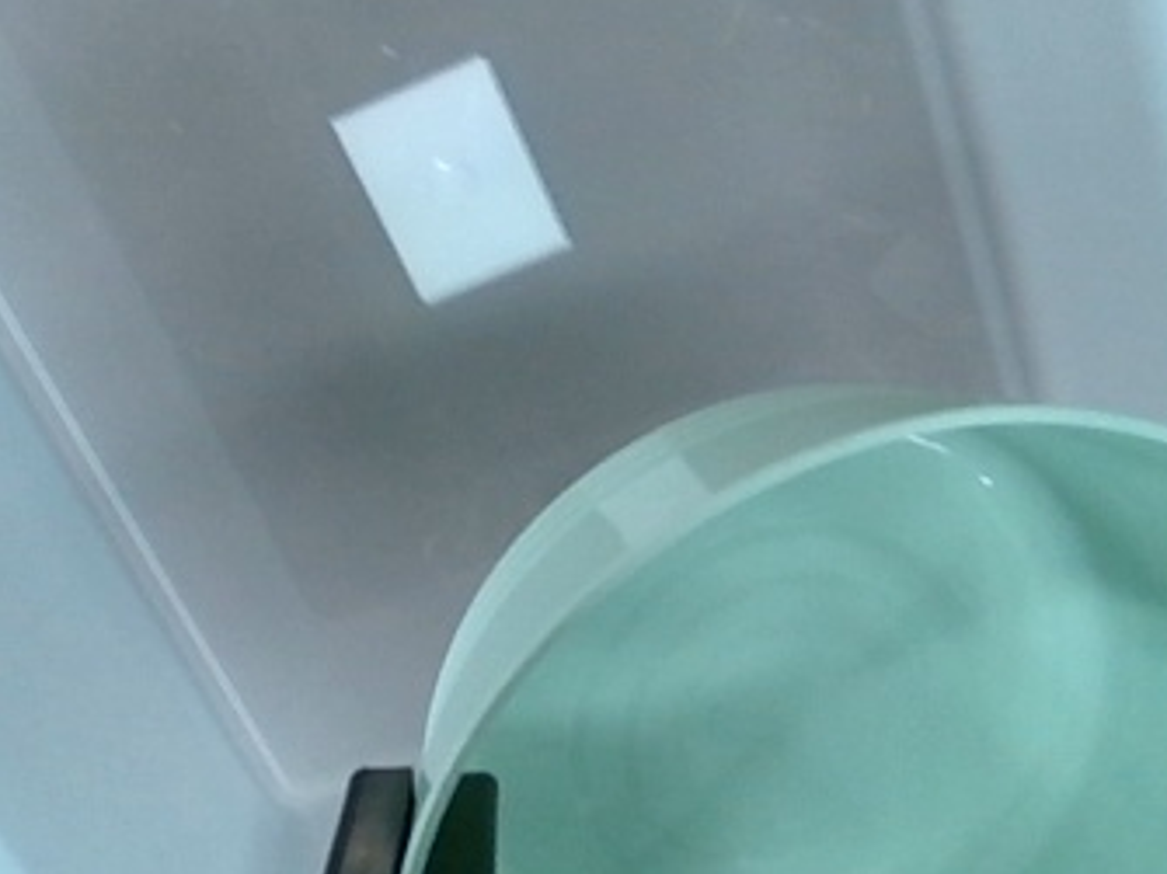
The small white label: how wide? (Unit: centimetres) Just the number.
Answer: 3.4
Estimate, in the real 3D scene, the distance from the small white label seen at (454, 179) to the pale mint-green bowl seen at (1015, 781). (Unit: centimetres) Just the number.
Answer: 15.9
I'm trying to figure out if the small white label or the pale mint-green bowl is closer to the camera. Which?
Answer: pale mint-green bowl
